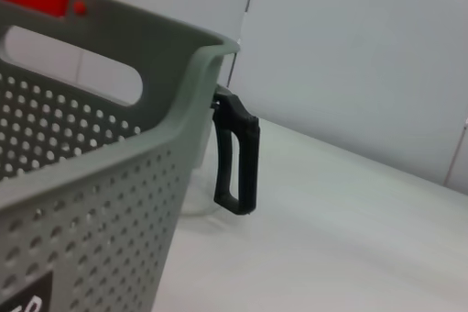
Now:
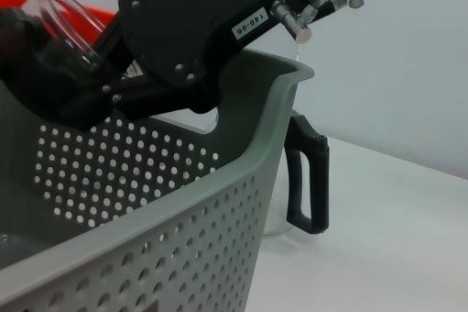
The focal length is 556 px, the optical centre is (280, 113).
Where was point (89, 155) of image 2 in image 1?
[3, 122]
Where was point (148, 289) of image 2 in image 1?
[41, 258]
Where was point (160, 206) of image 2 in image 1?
[57, 173]
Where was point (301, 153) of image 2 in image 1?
[232, 133]
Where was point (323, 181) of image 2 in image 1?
[253, 162]
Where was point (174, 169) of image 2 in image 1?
[93, 141]
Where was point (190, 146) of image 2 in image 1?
[111, 118]
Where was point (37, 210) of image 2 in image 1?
out of view
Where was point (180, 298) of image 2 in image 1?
[80, 270]
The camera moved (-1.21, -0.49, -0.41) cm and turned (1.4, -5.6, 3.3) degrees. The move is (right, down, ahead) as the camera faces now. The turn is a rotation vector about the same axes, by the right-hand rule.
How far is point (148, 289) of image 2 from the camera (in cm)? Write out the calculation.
In image 1: (41, 258)
Lens distortion: small
Corrected for the turn = (41, 258) rotated by (-1.4, 5.6, -3.3) degrees = (110, 279)
Parallax in x = 110 - 148 = -38 px
Pixels from centre = 110 - 280 = -170 px
Depth = (focal length · move right - pixels from centre · move ahead) / parallax = (556 · (-1.21) - (-170) · (-0.41)) / (-38) = (-672.76 - 69.7) / (-38) = -742.46 / (-38) = 19.5 cm
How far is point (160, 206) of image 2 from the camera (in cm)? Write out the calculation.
In image 1: (57, 173)
Lens distortion: small
Corrected for the turn = (57, 173) rotated by (-1.4, 5.6, -3.3) degrees = (121, 195)
Parallax in x = 121 - 160 = -39 px
Pixels from centre = 121 - 280 = -159 px
Depth = (focal length · move right - pixels from centre · move ahead) / parallax = (556 · (-1.21) - (-159) · (-0.41)) / (-39) = (-672.76 - 65.19) / (-39) = -737.95 / (-39) = 18.9 cm
